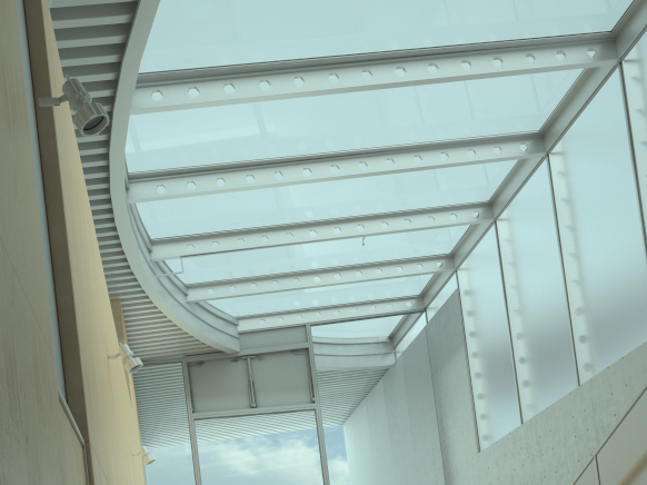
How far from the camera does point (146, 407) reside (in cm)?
1454

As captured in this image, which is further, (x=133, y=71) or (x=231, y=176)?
(x=231, y=176)

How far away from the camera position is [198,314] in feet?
45.5

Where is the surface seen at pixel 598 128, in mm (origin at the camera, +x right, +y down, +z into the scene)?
(2637, -1013, 9991)

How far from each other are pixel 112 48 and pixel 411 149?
4209 millimetres

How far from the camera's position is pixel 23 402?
1976mm

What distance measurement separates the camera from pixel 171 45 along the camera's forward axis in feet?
27.6

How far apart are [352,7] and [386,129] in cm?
214

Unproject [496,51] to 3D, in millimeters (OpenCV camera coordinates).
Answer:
(1527, -1568, 9445)

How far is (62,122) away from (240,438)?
10.4 meters

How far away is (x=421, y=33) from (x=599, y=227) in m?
2.56

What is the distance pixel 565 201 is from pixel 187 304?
5350mm

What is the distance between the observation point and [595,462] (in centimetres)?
628

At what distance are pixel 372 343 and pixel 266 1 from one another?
26.6 ft

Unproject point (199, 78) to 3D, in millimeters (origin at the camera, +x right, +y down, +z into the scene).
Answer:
(-1035, -1272, 8873)

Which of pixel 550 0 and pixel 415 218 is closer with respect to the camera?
pixel 550 0

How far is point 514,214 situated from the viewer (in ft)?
39.7

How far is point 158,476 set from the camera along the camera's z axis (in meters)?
14.1

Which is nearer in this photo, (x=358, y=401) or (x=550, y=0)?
(x=550, y=0)

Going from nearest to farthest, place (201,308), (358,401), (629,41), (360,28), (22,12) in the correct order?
(22,12), (360,28), (629,41), (201,308), (358,401)

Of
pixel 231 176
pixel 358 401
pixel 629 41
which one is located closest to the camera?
pixel 629 41

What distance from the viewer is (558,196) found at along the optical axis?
1085cm

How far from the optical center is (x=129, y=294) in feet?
39.4
